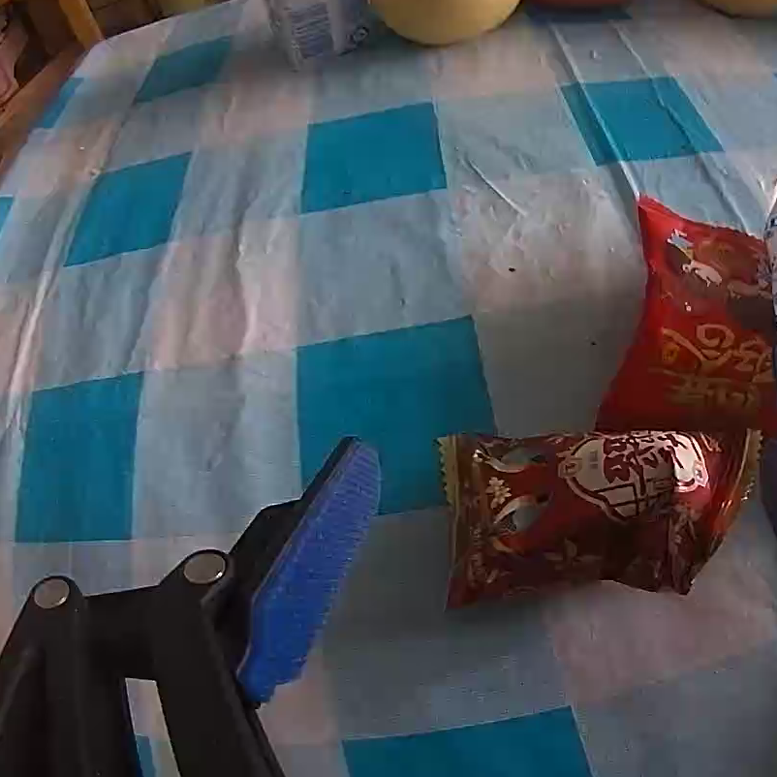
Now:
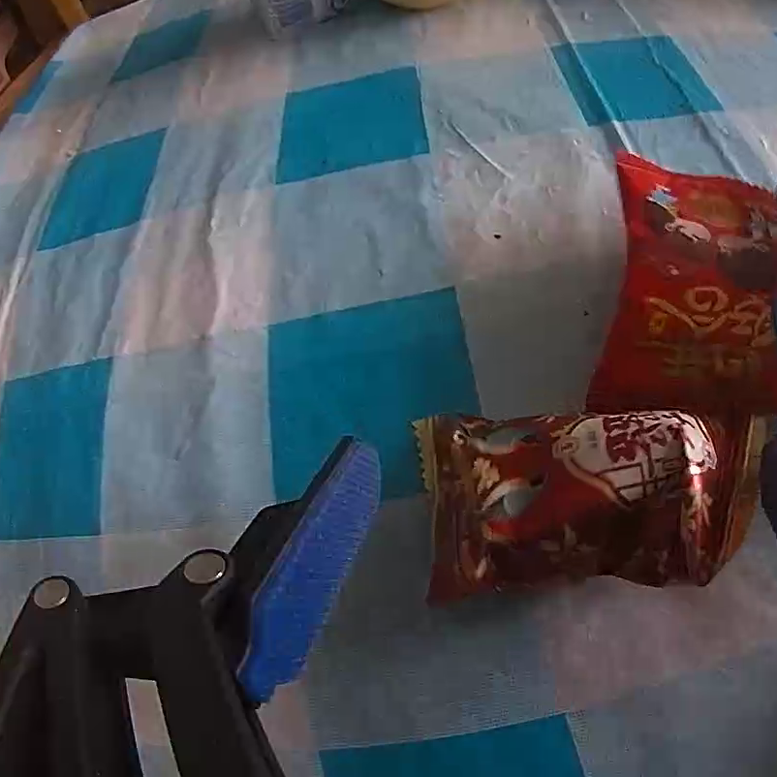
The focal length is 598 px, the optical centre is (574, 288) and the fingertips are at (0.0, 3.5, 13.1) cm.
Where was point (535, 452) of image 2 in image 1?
[542, 472]
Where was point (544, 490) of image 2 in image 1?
[549, 506]
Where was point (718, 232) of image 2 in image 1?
[728, 277]
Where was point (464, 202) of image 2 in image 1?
[479, 236]
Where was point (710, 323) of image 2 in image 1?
[717, 357]
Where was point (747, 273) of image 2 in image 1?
[752, 317]
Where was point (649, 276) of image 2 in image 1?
[666, 310]
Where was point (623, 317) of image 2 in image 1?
[637, 347]
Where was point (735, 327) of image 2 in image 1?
[739, 364]
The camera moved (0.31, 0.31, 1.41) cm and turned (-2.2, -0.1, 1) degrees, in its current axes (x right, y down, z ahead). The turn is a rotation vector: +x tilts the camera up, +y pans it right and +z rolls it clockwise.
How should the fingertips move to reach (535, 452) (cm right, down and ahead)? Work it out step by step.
Same point in image 1: (542, 472)
Lens distortion: too large to triangulate
Depth by eye ≈ 11.5 cm
Right of the camera = (x - centre x) * depth / focal length = (535 - 574) * 11.5 / 598 = -0.8 cm
Down from the camera = (y - centre y) * depth / focal length = (452 - 288) * 11.5 / 598 = 3.2 cm
Offset = (right, down, depth) - fingertips = (-0.8, 3.2, 11.5) - (0.0, 3.5, 13.1) = (-0.8, -0.3, -1.6) cm
Would closing now pinch that exact spot? yes
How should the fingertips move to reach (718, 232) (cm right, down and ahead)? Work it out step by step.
Same point in image 1: (728, 277)
Lens distortion: too large to triangulate
Depth by eye ≈ 14.8 cm
Right of the camera = (x - centre x) * depth / focal length = (718 - 574) * 14.8 / 598 = 3.6 cm
Down from the camera = (y - centre y) * depth / focal length = (232 - 288) * 14.8 / 598 = -1.4 cm
Offset = (right, down, depth) - fingertips = (3.6, -1.4, 14.8) - (0.0, 3.5, 13.1) = (3.6, -4.9, 1.7) cm
Would closing now pinch that exact spot? no
